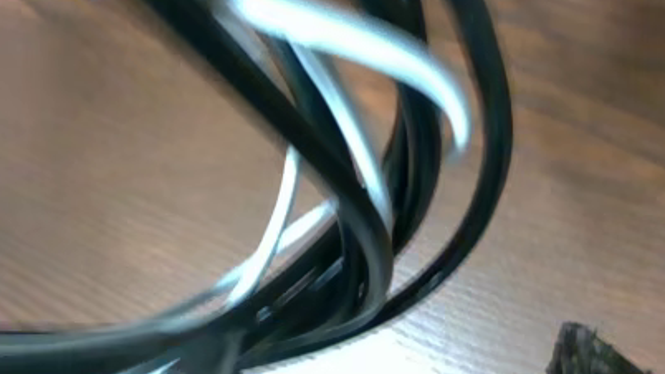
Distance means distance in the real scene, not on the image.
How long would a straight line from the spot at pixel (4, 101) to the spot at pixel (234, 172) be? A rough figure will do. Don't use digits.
Fifteen centimetres.

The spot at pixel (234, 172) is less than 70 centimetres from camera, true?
Yep.

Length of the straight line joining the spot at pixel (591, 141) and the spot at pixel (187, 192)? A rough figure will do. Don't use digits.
Nineteen centimetres.

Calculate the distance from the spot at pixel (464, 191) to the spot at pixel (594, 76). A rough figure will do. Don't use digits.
Seven centimetres.

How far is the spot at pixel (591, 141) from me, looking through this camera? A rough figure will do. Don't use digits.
Twenty-two centimetres.

